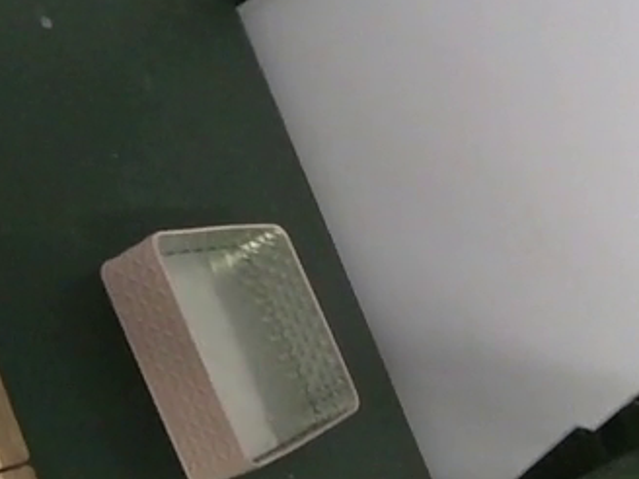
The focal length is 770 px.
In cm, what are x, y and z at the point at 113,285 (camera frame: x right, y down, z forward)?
(-13.7, 3.2, 53.0)

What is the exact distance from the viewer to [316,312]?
65.4 cm

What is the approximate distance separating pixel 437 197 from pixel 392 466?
0.30 metres

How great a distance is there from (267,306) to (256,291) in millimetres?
17

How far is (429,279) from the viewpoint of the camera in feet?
2.79

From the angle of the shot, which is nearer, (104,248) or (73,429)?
(73,429)

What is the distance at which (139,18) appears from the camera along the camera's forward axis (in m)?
0.73

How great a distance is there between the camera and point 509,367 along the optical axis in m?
0.80

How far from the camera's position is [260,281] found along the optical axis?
67.5cm

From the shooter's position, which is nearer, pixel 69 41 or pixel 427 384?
pixel 69 41

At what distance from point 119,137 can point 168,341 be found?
0.641 ft

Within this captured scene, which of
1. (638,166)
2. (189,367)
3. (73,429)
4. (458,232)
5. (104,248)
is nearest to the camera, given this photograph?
(73,429)

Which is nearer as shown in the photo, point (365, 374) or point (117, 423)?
point (117, 423)

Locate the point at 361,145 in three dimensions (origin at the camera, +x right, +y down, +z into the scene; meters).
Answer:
(0.050, -0.108, 0.896)

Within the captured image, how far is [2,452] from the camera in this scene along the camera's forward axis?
387mm

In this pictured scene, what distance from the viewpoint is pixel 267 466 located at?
0.59m

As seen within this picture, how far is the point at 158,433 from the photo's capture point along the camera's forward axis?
511 mm

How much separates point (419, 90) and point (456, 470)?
1.403 feet

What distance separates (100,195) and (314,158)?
0.39 metres

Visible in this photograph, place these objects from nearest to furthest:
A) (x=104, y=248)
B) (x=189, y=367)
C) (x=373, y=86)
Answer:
(x=189, y=367), (x=104, y=248), (x=373, y=86)

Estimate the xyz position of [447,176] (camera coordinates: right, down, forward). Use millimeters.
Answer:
(142, -69, 844)

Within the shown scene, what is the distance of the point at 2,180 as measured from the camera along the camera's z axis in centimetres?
50.7

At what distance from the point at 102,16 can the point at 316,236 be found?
296mm
